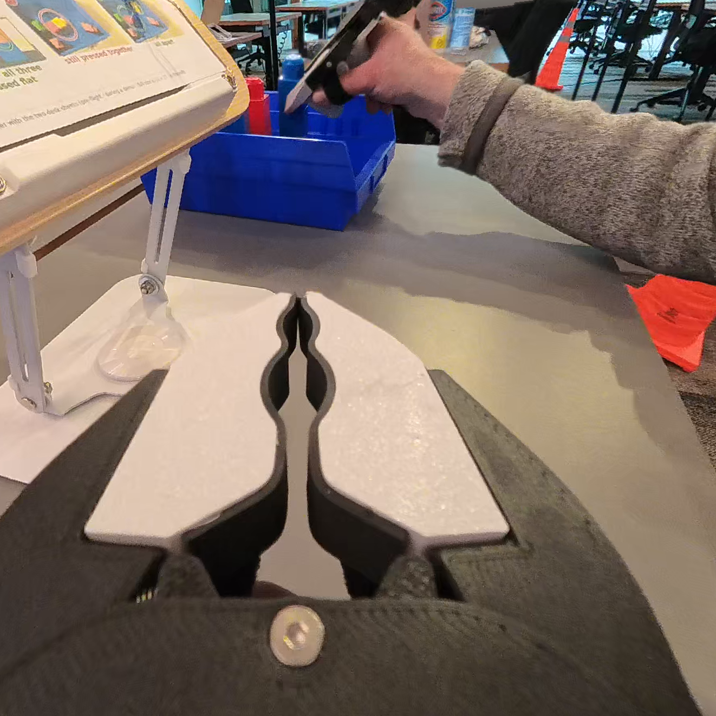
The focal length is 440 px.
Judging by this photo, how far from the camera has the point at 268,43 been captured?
12.826 feet

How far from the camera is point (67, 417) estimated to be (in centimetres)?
27.2

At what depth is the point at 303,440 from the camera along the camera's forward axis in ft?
0.916

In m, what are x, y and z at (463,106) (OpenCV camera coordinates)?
(0.102, -0.253, 0.440)

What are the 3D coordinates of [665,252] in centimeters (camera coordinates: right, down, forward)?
(26.1, -9.4, 41.4)

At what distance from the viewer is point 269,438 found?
0.255 feet

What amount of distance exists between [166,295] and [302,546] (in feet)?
0.815

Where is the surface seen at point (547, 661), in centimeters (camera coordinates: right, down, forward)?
(2.0, 3.2, 5.2)

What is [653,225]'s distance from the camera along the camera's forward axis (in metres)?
0.407

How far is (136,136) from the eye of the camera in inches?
7.39

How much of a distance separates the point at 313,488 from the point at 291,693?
0.029m

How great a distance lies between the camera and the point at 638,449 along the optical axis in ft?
0.964

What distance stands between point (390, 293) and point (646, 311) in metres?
1.519

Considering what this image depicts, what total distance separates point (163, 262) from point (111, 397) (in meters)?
0.123

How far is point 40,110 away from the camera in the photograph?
0.569 feet

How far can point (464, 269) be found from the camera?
44.3 cm

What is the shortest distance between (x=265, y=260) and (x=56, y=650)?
1.384 ft
